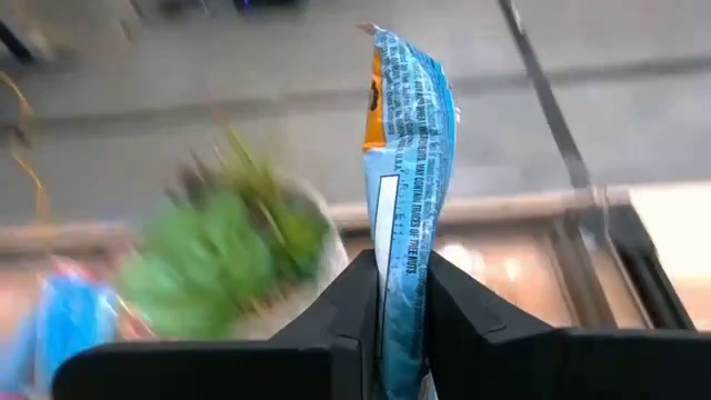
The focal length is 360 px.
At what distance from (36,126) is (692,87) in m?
3.704

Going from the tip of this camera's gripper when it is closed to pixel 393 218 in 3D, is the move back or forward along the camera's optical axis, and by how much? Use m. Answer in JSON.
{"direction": "back", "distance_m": 0.022}

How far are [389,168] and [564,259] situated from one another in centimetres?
33.0

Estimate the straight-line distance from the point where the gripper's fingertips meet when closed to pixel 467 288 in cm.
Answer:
3.5

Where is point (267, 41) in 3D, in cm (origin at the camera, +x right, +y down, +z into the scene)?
(-65.2, -110.6, 249.2)

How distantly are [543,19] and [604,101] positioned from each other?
0.820 metres

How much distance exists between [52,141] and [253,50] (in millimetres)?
1341

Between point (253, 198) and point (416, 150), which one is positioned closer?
point (416, 150)

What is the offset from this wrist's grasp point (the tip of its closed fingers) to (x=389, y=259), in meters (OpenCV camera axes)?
(-0.004, -0.005, -0.025)

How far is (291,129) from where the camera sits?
1908mm

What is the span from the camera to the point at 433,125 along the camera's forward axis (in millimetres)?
91

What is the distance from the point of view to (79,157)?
2009 mm

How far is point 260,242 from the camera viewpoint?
0.752ft

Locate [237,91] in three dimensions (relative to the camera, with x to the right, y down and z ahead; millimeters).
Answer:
(-754, -663, 2185)

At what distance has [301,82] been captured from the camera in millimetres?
2154

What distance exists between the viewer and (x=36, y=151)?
2.096 m

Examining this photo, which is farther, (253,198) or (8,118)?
(8,118)

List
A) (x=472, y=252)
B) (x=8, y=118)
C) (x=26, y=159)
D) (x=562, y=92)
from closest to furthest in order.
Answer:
(x=472, y=252) → (x=562, y=92) → (x=26, y=159) → (x=8, y=118)

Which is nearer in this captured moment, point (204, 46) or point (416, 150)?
point (416, 150)

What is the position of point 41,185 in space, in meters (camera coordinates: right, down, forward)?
(-1.714, -0.083, 1.910)

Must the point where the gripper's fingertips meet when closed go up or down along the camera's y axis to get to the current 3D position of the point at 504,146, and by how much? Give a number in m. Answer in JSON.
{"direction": "up", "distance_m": 0.267}

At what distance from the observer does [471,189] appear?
1.513 meters

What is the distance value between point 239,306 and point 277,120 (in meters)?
1.864

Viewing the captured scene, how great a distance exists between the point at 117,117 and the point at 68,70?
0.892 m

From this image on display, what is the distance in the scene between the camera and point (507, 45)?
6.944ft

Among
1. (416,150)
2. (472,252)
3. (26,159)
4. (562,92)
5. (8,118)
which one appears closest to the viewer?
(416,150)

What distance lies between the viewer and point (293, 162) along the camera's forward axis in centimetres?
175.6
